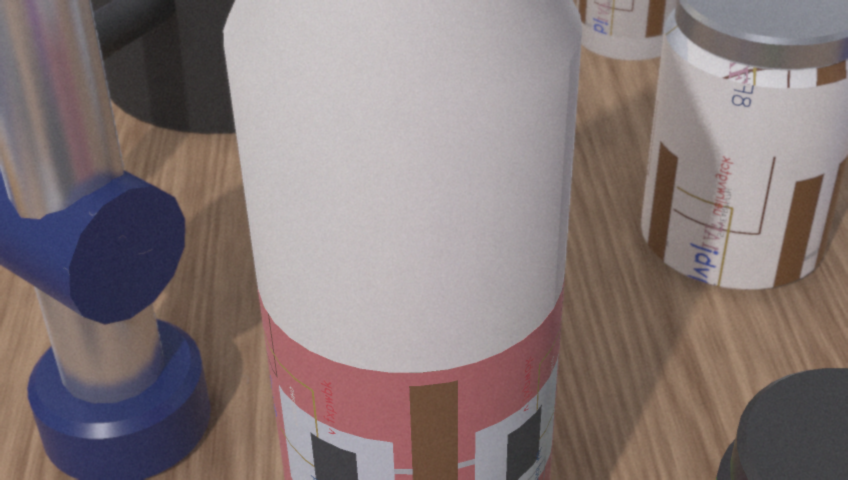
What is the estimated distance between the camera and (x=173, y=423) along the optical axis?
1.541 feet

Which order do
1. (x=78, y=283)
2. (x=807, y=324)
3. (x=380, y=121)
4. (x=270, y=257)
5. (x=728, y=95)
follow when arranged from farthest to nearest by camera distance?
(x=807, y=324)
(x=728, y=95)
(x=78, y=283)
(x=270, y=257)
(x=380, y=121)

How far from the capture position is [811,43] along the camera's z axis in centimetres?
47.9

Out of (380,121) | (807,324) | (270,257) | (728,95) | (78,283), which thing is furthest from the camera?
(807,324)

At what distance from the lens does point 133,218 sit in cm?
41.7

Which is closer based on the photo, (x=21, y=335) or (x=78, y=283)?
(x=78, y=283)

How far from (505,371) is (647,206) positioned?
0.277 metres

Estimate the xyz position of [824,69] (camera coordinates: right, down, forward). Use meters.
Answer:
(0.165, -0.070, 0.490)

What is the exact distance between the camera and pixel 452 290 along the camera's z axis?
0.291 m

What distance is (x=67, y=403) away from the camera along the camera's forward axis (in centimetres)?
46.6

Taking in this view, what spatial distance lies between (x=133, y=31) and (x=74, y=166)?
204mm

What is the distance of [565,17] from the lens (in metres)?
0.279

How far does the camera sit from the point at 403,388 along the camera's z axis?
12.22 inches

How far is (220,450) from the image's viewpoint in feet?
1.613

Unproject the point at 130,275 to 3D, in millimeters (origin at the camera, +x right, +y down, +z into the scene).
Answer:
(-105, 13, 426)

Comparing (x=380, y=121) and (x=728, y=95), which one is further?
(x=728, y=95)

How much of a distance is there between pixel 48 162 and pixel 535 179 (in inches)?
7.38

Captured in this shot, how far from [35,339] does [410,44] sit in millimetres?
351

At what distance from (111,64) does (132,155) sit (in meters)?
0.058

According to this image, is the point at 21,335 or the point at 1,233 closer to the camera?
the point at 1,233

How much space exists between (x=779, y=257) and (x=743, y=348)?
0.153 ft

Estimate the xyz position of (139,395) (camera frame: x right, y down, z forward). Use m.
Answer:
(-0.112, 0.061, 0.469)

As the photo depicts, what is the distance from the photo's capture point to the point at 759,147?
1.663 ft
